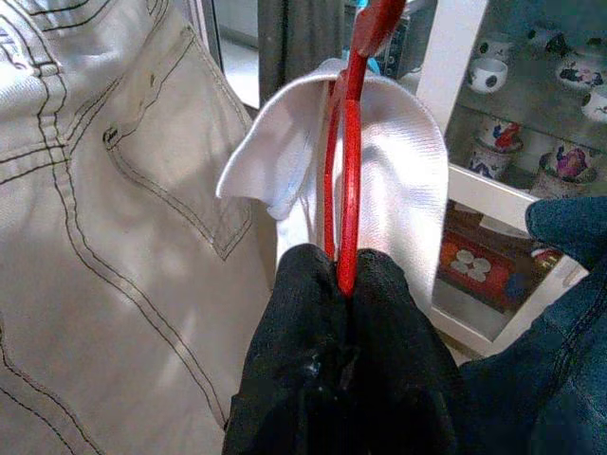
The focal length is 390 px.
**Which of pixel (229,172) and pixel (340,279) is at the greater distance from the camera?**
Between pixel (229,172) and pixel (340,279), the one lying at greater depth is pixel (229,172).

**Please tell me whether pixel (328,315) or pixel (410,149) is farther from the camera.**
Of the pair pixel (328,315) and pixel (410,149), the one farther out is pixel (410,149).

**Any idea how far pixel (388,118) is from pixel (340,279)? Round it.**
Pixel (340,279) lies at a distance from pixel (388,118) of about 0.05 m.

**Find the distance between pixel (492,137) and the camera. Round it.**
The estimated depth of pixel (492,137) from the camera is 0.61 m.

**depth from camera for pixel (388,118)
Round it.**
The camera is separated from pixel (388,118) by 0.10 m.

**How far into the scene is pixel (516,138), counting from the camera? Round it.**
From where the picture was taken, pixel (516,138) is about 0.60 m away.

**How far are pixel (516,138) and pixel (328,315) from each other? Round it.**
Going straight from pixel (516,138) to pixel (328,315) covers 0.65 m.

